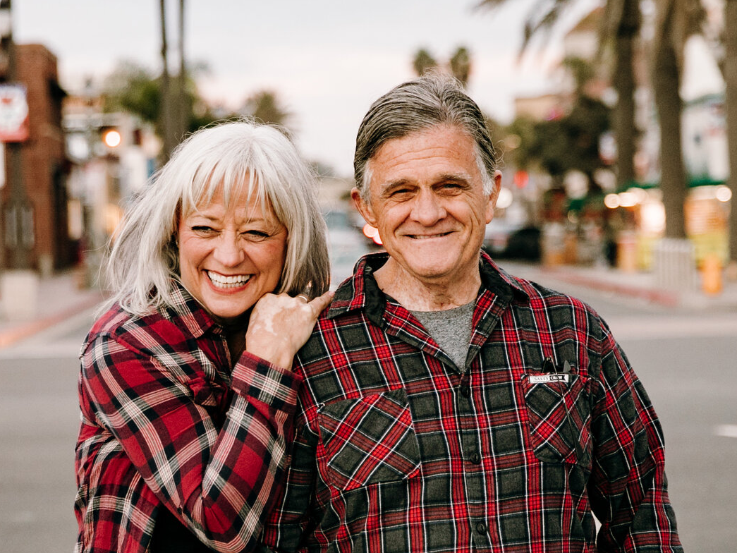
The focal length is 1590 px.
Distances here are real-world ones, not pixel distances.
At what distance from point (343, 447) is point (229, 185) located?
0.48m

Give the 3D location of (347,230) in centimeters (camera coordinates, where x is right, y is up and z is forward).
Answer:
(-57, 121, 4209)

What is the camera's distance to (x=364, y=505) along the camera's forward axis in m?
2.40

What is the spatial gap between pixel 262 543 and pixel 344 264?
31647 mm

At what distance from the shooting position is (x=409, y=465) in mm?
2388

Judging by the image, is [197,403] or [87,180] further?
[87,180]

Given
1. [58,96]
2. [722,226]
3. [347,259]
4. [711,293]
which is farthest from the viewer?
[58,96]

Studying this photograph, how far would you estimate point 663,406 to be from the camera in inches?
538

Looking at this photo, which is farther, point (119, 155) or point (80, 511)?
point (119, 155)

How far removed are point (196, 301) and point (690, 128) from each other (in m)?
69.4

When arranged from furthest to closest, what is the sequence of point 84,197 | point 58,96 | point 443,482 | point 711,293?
point 58,96, point 84,197, point 711,293, point 443,482

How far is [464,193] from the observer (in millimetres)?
2537

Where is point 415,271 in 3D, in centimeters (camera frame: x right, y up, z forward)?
(7, 1, 252)

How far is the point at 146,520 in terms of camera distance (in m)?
2.45

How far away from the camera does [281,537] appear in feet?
7.97

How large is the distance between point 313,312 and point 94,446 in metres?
0.42

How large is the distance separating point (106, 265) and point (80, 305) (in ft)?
102

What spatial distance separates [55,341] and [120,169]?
80.7ft

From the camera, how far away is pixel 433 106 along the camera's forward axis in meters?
2.56

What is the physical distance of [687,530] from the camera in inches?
338

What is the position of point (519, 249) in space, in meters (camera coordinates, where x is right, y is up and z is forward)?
(4.93, 0.88, 52.54)

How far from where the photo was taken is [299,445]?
244cm
